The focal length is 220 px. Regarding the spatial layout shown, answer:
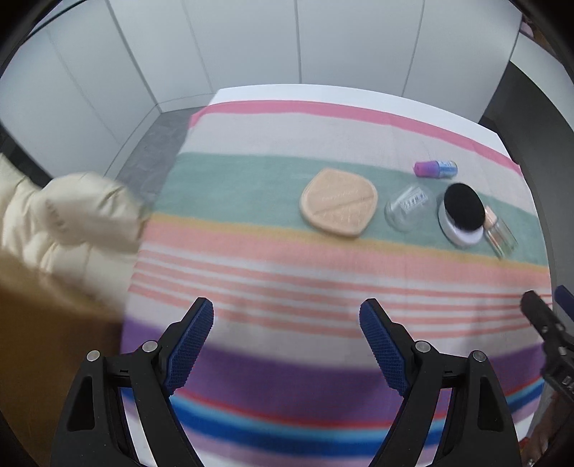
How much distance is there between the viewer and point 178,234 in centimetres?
19.6

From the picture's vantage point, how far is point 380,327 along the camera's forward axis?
0.086m

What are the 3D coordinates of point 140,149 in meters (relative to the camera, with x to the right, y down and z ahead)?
(-0.805, -0.516, 0.947)

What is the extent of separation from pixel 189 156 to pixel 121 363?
9.36 inches

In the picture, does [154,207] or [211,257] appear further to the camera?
[154,207]

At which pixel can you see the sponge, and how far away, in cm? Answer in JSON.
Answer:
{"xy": [339, 201], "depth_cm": 18.0}

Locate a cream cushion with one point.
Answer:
(68,215)

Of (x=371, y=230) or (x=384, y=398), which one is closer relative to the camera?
(x=384, y=398)

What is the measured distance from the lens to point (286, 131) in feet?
0.782

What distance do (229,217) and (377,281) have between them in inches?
5.62

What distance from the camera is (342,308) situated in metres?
0.164

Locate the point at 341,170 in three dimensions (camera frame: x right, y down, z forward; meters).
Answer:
(0.057, -0.074, 0.212)

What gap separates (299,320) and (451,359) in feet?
0.385

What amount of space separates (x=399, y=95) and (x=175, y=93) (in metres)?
1.170

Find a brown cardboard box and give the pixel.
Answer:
(43, 341)

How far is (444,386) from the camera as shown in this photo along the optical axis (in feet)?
0.179

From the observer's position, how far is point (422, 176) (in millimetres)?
202

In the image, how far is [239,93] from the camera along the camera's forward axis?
287 mm

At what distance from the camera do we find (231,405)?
5.48 inches

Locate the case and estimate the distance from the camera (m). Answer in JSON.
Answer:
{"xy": [409, 206], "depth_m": 0.178}

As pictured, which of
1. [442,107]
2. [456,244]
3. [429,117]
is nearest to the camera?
[456,244]
